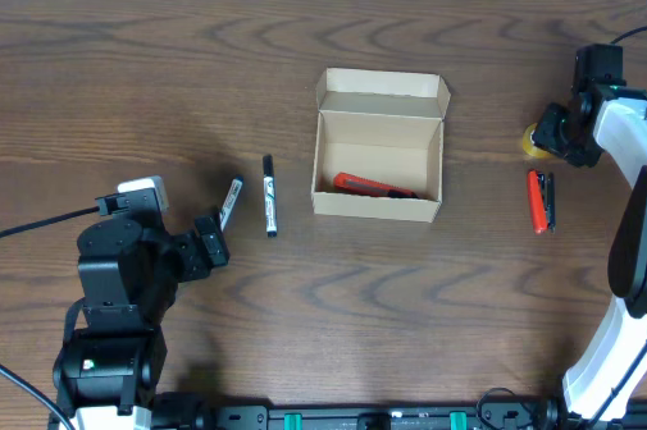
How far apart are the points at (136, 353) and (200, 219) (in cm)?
18.9
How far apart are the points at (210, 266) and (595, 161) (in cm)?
57.8
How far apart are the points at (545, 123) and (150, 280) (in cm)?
61.1
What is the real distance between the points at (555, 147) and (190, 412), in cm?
62.3
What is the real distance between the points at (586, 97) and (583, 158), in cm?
18.4
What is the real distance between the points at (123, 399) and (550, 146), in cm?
67.1
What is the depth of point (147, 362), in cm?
51.6
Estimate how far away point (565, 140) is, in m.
0.84
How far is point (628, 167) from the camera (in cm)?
61.4
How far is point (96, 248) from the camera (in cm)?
52.1
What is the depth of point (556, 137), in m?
0.87
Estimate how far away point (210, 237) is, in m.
0.67
